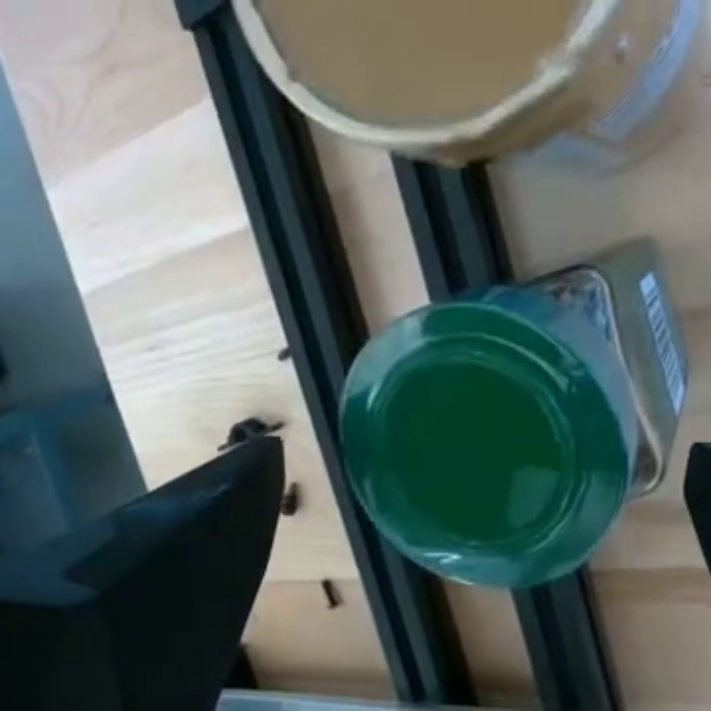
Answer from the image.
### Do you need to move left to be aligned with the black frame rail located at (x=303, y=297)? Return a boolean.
true

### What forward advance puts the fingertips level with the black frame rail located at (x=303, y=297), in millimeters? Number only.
117

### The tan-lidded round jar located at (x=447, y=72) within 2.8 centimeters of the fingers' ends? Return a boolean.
false

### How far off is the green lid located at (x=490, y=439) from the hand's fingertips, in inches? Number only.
0.6

